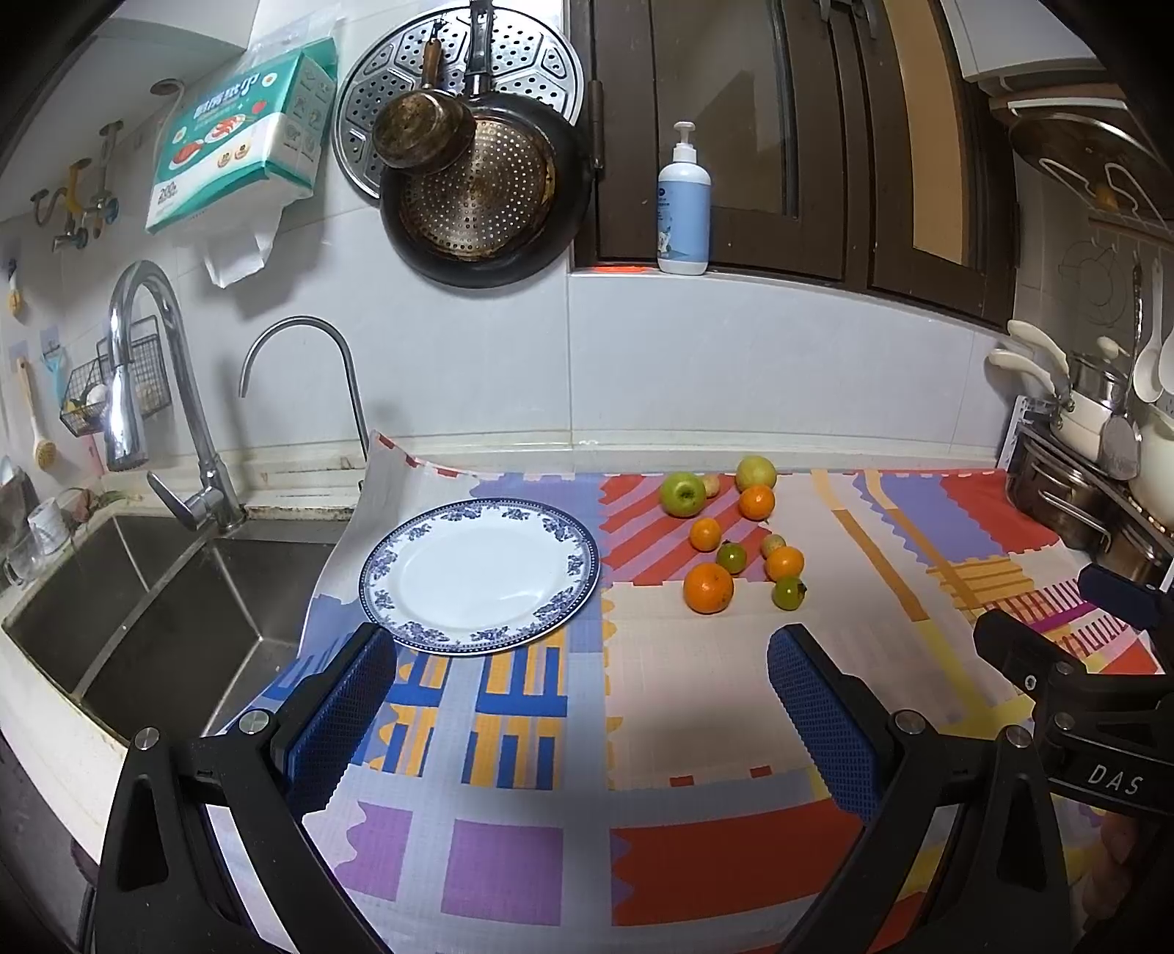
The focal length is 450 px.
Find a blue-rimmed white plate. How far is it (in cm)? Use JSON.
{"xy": [475, 577], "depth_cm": 39.2}
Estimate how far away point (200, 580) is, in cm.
44.6
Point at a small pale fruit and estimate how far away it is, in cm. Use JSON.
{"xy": [756, 468], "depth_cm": 49.1}
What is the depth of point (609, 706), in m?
0.277
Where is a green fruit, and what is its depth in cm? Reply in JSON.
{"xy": [682, 492], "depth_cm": 45.8}
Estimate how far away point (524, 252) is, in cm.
40.5
